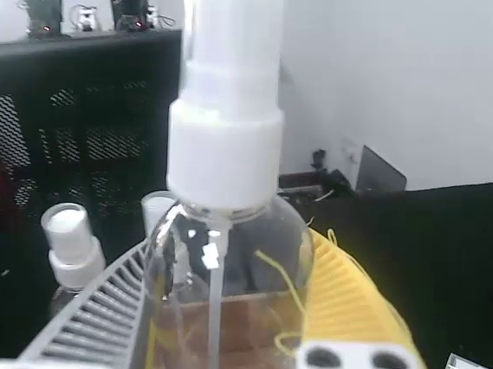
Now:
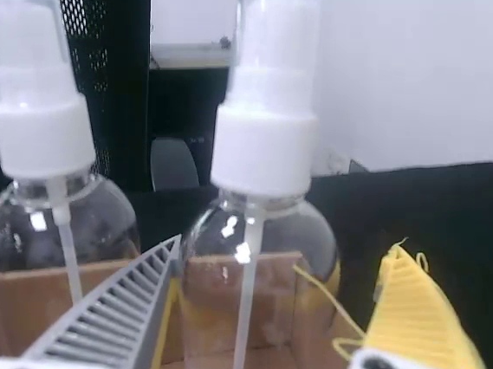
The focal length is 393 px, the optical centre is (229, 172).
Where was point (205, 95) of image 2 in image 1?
hidden
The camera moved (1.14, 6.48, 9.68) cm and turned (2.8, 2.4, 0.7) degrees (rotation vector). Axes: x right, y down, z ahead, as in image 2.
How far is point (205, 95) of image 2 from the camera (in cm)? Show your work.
Match in image 1: hidden, so can't triangulate
Depth ≈ 137.4 cm
